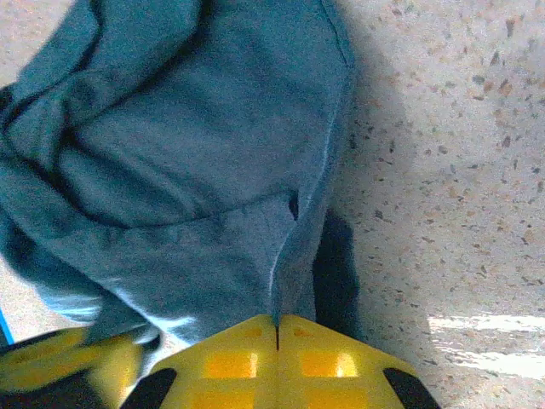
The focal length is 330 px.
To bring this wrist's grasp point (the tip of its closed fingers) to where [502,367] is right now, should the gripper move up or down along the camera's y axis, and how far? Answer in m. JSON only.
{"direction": "down", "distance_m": 0.026}

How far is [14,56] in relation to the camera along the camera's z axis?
292 mm

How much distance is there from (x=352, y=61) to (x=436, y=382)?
13.8 centimetres

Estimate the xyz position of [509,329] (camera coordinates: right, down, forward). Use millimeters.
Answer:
(87, 45, 121)

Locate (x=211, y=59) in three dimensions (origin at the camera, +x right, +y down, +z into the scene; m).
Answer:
(-0.029, -0.069, 0.153)

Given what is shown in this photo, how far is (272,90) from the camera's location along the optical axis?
0.474ft

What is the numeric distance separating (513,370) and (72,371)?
0.618ft

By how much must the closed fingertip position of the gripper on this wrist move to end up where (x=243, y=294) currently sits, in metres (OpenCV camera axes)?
(-0.015, 0.006, 0.064)

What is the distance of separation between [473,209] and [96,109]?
0.165 metres

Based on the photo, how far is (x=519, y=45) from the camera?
9.9cm

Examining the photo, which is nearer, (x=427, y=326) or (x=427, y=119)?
(x=427, y=119)

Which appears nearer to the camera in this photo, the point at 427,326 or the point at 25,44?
the point at 427,326

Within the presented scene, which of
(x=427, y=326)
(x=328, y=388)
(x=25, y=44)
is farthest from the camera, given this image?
(x=25, y=44)

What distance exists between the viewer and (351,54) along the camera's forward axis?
12.4 centimetres

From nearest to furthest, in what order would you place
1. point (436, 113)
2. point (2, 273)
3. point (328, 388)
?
point (328, 388) < point (436, 113) < point (2, 273)

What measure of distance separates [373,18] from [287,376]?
0.121 meters

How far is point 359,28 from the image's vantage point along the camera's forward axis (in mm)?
123

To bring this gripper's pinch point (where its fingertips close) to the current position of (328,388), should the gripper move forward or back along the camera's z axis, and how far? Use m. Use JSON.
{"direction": "back", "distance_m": 0.035}

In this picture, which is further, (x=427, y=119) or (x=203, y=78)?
(x=203, y=78)

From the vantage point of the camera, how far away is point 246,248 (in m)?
0.157

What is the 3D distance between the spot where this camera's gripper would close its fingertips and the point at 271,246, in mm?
66

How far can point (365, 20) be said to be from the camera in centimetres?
12.2

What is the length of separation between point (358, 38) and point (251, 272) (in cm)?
10.8

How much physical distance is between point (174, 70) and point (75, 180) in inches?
2.71

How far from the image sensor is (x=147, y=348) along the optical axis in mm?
199

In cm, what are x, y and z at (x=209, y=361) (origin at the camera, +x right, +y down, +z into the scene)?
(-1.3, 3.2, 7.0)

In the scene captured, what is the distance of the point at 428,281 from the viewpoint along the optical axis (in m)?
0.134
